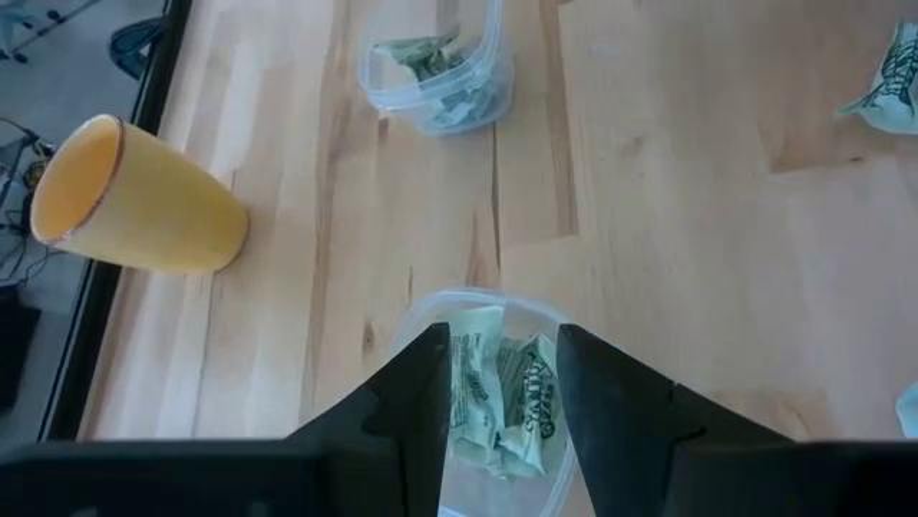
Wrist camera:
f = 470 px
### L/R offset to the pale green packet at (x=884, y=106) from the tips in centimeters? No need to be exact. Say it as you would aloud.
right by sixteen centimetres

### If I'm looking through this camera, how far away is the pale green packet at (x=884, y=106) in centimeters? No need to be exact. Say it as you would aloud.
nineteen centimetres

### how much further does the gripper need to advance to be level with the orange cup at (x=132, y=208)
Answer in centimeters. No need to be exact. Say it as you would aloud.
seventeen centimetres

